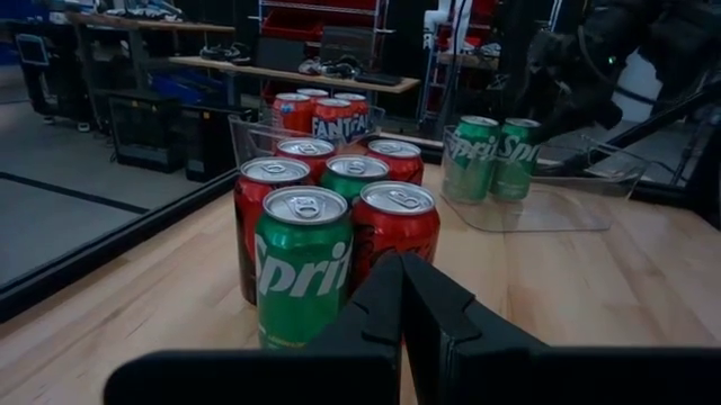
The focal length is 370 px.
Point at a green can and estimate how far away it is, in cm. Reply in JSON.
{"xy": [301, 264], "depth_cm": 22.3}
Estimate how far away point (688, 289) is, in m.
0.409
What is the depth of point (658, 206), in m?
0.637
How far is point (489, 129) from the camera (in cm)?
50.9
